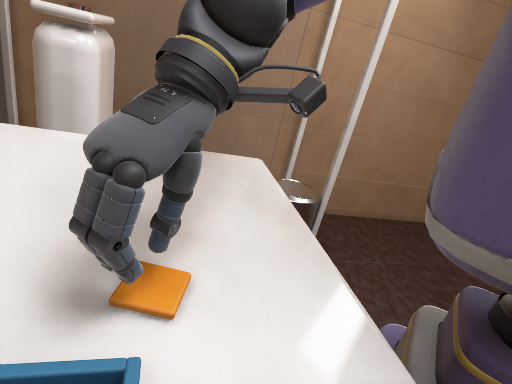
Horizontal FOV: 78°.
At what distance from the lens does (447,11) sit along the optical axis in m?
1.833

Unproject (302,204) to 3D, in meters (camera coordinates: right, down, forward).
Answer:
(0.221, 0.059, 1.505)

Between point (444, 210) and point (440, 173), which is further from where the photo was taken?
point (440, 173)

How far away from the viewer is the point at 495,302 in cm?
46.1

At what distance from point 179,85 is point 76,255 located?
0.171m

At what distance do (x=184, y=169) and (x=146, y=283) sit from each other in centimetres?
10.1

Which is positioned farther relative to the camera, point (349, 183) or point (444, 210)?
point (349, 183)

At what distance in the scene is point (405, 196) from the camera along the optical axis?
2.391m

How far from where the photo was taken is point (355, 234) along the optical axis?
6.888 ft

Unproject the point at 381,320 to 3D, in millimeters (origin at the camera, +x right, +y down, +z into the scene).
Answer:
(555, 568, 1401)

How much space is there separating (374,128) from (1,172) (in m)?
2.045

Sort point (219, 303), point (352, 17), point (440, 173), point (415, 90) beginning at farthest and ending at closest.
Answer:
point (415, 90), point (352, 17), point (440, 173), point (219, 303)

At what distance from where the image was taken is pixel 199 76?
21.4 cm

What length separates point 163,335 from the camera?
0.221 meters

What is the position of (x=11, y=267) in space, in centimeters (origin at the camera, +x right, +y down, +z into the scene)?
(-19.0, 5.9, 24.6)

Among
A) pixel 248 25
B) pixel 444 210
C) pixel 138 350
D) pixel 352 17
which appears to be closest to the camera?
pixel 138 350

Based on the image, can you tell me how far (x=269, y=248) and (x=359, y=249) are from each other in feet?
5.643

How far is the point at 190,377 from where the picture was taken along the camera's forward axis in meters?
0.199

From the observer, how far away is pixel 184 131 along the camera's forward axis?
0.207 m

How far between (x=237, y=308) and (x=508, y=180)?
0.802 feet

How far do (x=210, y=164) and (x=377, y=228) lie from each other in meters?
1.985

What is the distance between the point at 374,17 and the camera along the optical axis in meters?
1.753

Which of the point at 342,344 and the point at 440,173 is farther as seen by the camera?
the point at 440,173
